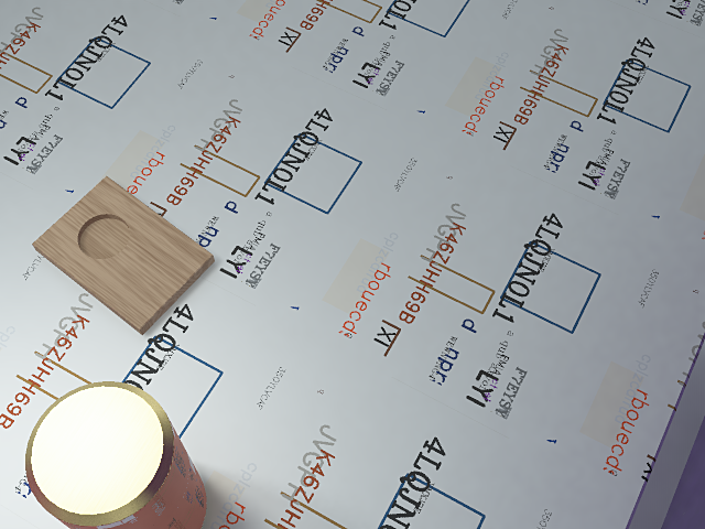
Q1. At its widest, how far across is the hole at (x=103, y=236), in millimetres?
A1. 33 mm

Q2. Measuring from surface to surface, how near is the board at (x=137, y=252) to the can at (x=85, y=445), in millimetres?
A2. 74 mm

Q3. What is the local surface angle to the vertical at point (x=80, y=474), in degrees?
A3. 90°

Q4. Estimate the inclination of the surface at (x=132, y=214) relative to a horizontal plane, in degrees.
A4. 0°

